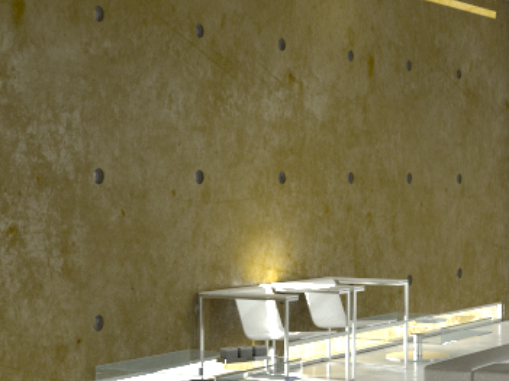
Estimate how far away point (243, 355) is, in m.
7.947
